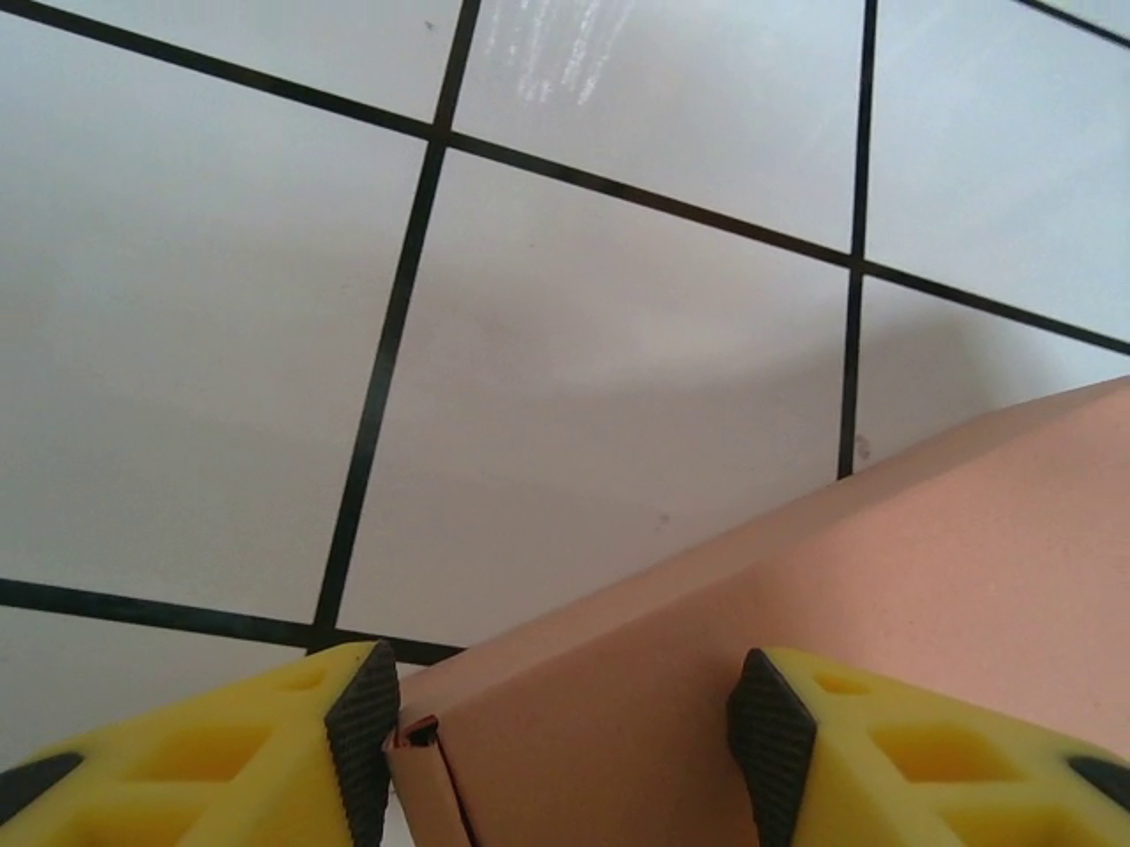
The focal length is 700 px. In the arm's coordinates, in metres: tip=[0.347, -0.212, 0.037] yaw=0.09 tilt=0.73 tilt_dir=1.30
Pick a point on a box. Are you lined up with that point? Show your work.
Box: pixel (919, 584)
Spot straight below the gripper: (555, 673)
Offset right in the picture ≈ 0.062 m
Offset up in the picture ≈ 0.012 m
Picture right, in the arm's axes = (cos(yaw), sin(yaw)) = (cos(0.09), sin(0.09)) = (0.996, 0.090)
Picture up, in the arm's axes = (-sin(yaw), cos(yaw)) = (-0.090, 0.996)
Move = offset right · picture right + offset up · picture up = 0.062 · (0.996, 0.090) + 0.012 · (-0.090, 0.996) = (0.061, 0.018) m
Goal = tip + move = (0.347, -0.212) + (0.061, 0.018) = (0.408, -0.194) m
Length of the move = √(0.061² + 0.018²) = 0.064 m
Lined up (within 0.02 m)? 0.064 ≥ 0.02, so no
